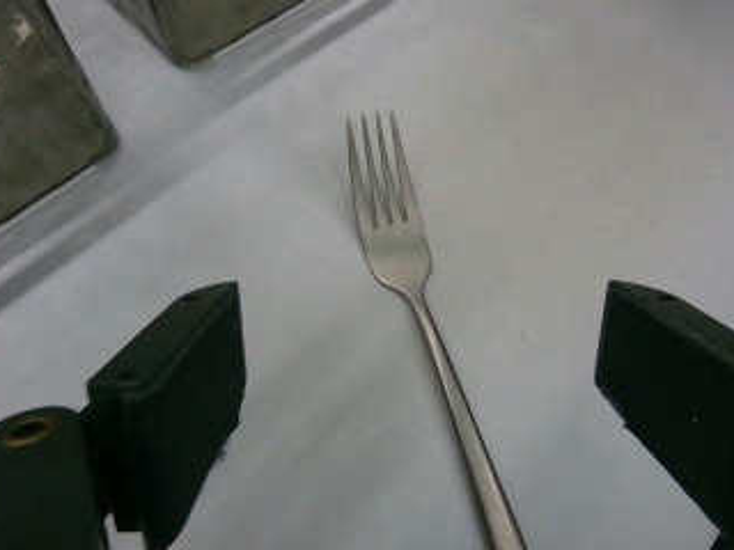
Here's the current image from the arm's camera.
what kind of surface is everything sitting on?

A plain whitish surface

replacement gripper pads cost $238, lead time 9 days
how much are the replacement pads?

$238

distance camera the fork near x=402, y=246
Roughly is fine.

7 inches

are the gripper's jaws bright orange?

No, the jaws are dark, close to black.

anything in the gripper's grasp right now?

No, it's empty

